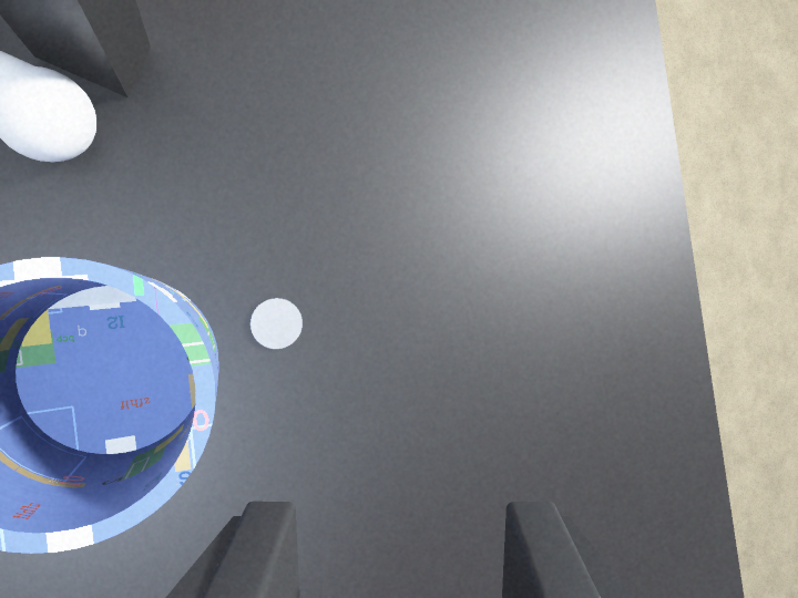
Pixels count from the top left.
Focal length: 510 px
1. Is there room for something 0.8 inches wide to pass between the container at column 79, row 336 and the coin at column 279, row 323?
No
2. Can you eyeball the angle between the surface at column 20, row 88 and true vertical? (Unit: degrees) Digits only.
75
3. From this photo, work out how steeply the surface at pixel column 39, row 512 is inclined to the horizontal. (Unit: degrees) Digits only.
90
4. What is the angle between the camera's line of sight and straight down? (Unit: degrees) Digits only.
18
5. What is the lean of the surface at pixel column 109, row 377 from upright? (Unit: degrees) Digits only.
90
